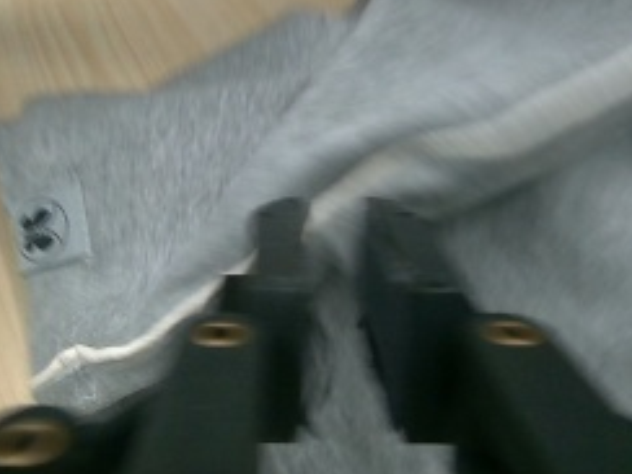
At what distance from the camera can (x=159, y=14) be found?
0.210 meters

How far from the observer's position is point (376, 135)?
0.154 meters

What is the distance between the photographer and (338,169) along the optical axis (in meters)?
0.151

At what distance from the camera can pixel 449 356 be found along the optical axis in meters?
0.080

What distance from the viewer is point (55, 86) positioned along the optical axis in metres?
0.197

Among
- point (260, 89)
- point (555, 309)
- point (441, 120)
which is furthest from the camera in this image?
point (260, 89)

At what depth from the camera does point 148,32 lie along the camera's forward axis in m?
0.206

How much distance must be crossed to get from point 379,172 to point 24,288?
0.106 metres

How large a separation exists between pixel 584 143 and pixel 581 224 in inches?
1.06

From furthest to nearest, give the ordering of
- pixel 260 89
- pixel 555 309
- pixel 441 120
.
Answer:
pixel 260 89 > pixel 441 120 > pixel 555 309

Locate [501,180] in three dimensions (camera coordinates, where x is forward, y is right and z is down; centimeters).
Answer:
(15.3, 4.9, -1.5)

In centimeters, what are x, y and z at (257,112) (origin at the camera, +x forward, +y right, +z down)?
(17.5, -1.8, -3.9)

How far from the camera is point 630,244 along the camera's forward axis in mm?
145

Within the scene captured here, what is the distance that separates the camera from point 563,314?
0.136 m

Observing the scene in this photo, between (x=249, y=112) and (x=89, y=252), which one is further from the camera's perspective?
(x=249, y=112)

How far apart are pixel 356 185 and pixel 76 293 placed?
79 millimetres

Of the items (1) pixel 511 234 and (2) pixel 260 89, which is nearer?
(1) pixel 511 234

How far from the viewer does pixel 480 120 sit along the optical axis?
15.6cm

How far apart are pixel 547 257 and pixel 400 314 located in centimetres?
8.0

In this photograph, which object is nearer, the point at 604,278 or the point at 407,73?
the point at 604,278

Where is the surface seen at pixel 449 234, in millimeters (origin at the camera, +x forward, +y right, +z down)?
(153, 35, -1)

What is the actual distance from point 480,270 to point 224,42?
0.396ft

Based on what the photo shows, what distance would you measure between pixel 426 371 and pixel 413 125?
0.091 meters
